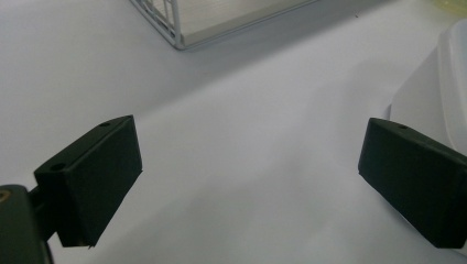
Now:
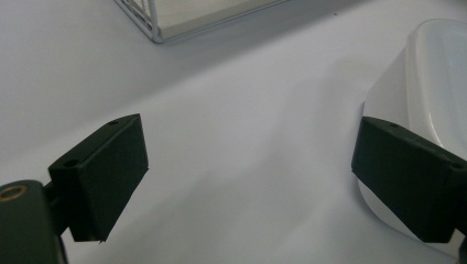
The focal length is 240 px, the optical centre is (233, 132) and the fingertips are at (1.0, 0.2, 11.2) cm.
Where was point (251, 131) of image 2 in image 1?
[269, 136]
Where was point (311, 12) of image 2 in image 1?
[331, 15]
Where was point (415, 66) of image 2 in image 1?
[450, 66]
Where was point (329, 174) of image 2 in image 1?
[352, 178]
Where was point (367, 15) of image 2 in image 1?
[391, 16]
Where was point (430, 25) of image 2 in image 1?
[464, 24]
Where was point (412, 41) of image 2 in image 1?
[444, 40]
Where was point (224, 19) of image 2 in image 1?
[245, 24]
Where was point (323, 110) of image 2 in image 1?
[346, 114]
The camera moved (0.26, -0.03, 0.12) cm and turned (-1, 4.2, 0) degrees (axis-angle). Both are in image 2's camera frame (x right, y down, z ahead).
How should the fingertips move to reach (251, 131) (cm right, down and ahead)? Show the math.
Same point in image 1: (269, 136)
Lens distortion: small
With the camera's turn undone = (269, 136) rotated by (1, -4.2, 0) degrees = (251, 132)
Shift in y = 132 - 131 = 1 px, too small to triangulate
Depth ≈ 16.3 cm
Right of the camera = (x - centre x) × depth / focal length = (251 - 233) × 16.3 / 240 = 1.2 cm
Down from the camera = (y - centre y) × depth / focal length = (131 - 132) × 16.3 / 240 = -0.1 cm
Offset = (right, down, depth) - fingertips = (1.2, -0.1, 16.3) - (1.0, 0.2, 11.2) = (0.2, -0.3, 5.1) cm
Would closing now pinch that exact spot? no
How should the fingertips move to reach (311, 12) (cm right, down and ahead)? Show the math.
Same point in image 1: (331, 15)
Lens distortion: small
With the camera's turn undone = (331, 15) rotated by (1, -4.2, 0) degrees = (312, 13)
Shift in x = 312 - 311 = 1 px, too small to triangulate
Depth ≈ 25.8 cm
Right of the camera = (x - centre x) × depth / focal length = (311 - 233) × 25.8 / 240 = 8.4 cm
Down from the camera = (y - centre y) × depth / focal length = (12 - 132) × 25.8 / 240 = -12.9 cm
Offset = (right, down, depth) - fingertips = (8.4, -12.9, 25.8) - (1.0, 0.2, 11.2) = (7.4, -13.1, 14.6) cm
Would closing now pinch that exact spot? no
